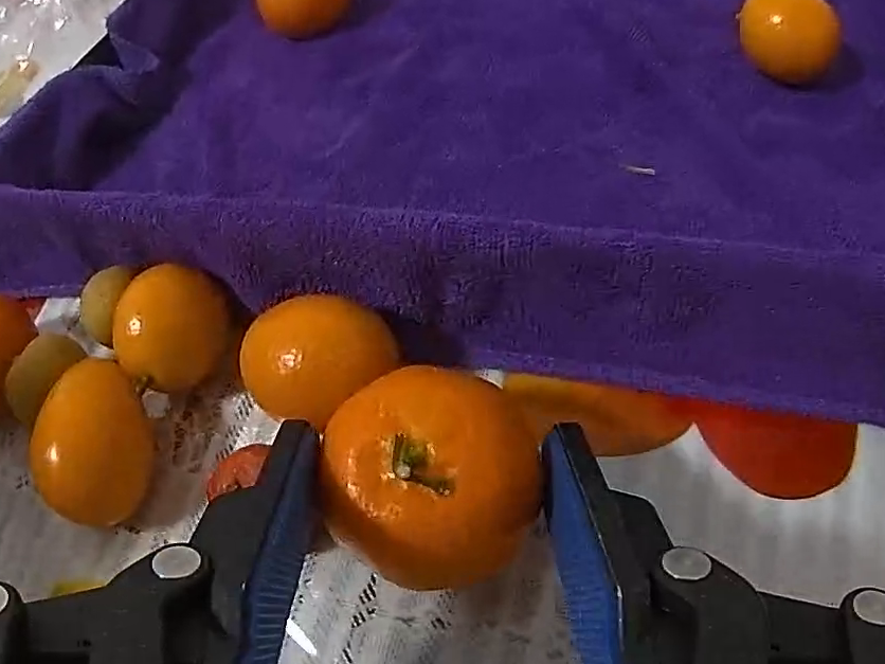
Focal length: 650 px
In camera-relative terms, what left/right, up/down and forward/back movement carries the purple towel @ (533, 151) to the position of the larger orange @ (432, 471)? 0.029 metres to the left, 0.067 metres down, 0.086 metres back.
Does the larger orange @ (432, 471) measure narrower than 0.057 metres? Yes.
